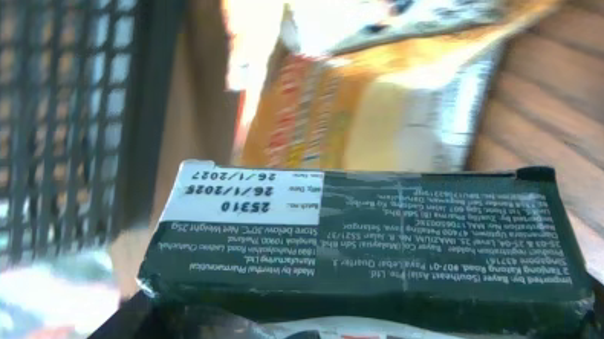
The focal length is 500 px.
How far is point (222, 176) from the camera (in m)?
0.083
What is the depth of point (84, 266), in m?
1.010
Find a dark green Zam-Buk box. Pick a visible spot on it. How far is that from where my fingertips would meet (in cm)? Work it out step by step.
Where the fingertips would meet: pixel (338, 292), depth ≈ 9.5 cm
Dark green Zam-Buk box: pixel (441, 252), depth ≈ 7.1 cm
Forward = object depth − fingertip depth = 7.1 − 9.5 = -2.4 cm
Right of the fingertips ≈ 1.5 cm
Down from the fingertips ≈ -1.4 cm
Distance = √(forward² + right² + down²) = √((-2.4)² + 1.5² + (-1.4)²) = 3.2 cm
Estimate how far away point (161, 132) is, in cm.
53.3
